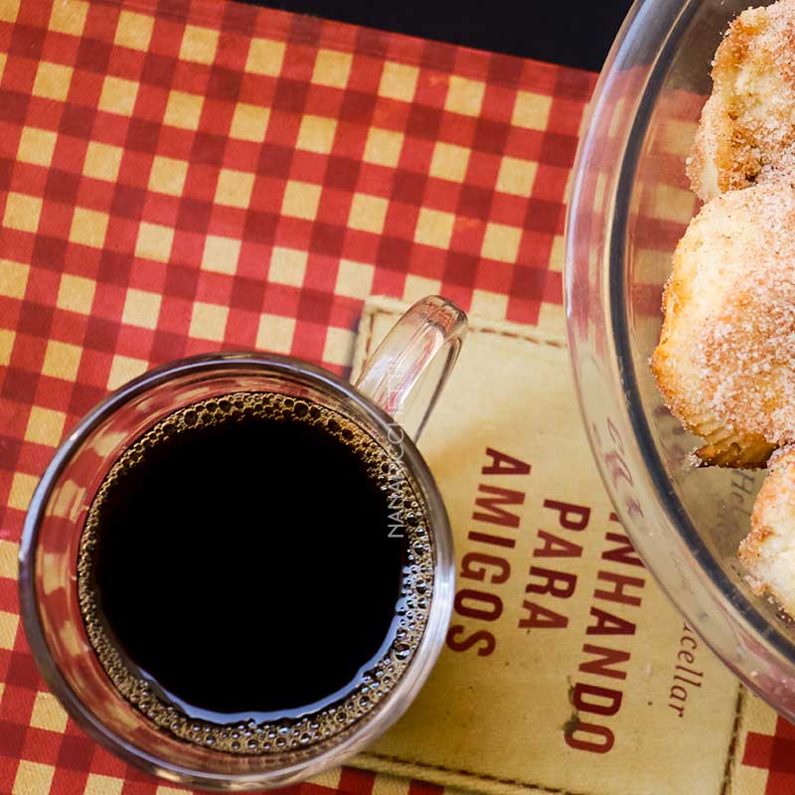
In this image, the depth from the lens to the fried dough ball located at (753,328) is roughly 28.2 cm.
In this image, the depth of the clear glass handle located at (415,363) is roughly 31.9 cm.
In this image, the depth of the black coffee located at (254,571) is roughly 32.8 cm.
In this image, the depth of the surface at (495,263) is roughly 34.7 cm.
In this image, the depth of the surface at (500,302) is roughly 34.7 cm.
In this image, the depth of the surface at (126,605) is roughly 32.4 cm.
